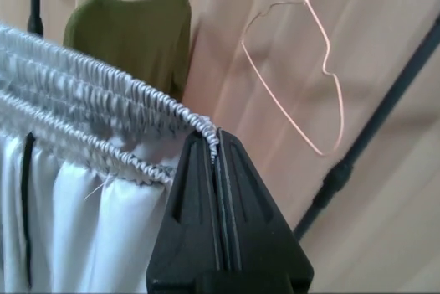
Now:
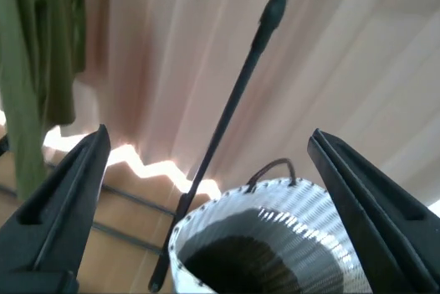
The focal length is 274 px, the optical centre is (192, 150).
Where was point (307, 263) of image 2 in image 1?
out of view
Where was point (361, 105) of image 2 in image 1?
[429, 251]
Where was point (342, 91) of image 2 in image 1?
[404, 233]
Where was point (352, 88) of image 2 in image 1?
[416, 231]
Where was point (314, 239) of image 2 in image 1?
out of view
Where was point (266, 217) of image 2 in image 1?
out of view
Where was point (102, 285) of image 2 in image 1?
out of view
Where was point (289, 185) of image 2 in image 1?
out of view
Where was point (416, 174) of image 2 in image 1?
out of view
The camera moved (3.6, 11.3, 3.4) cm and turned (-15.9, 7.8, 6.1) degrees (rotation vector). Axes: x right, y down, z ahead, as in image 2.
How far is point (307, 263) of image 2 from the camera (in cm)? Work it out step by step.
Same point in image 1: out of view, so can't triangulate
Estimated depth ≈ 82.9 cm
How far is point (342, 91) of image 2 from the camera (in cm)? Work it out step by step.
Same point in image 1: (404, 233)
Lens distortion: small
Without the rotation = (404, 233) rotated by (15.9, -7.8, -6.1) degrees = (347, 133)
Disparity in y = 133 - 91 = 42 px
Pixels from centre = 133 - 150 = -17 px
Depth = (focal length · move down - pixels from centre · move ahead) / disparity = (274 · 11.3 - (-17) · 3.4) / 42 = (3096.2 - (-57.8)) / 42 = 3154 / 42 = 75.1 cm
